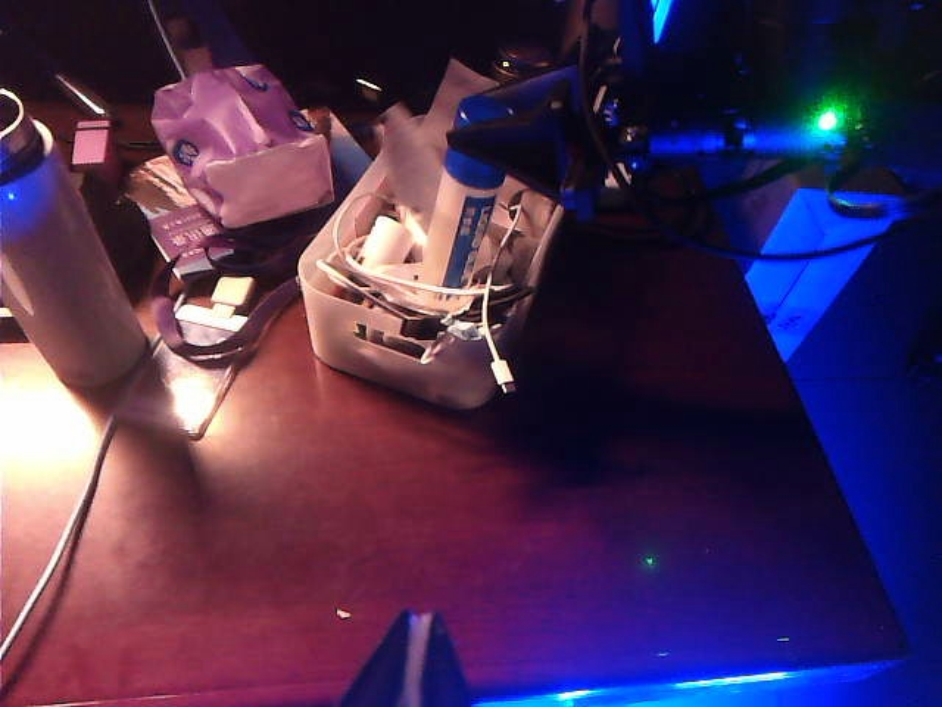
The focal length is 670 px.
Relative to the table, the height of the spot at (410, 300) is 6.9 cm.
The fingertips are 32.5 cm off the table.
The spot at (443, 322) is 8.6 cm above the table.
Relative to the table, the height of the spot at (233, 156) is 8.0 cm.
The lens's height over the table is 42.4 cm.
